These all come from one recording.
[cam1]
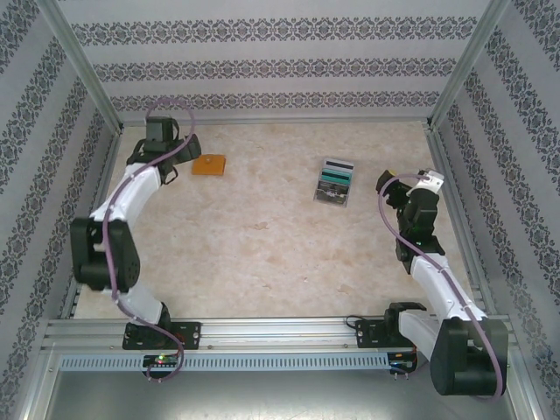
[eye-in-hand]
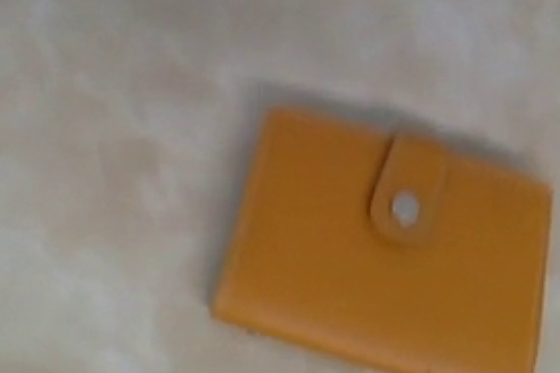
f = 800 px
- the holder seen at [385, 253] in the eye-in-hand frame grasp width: 4 inches
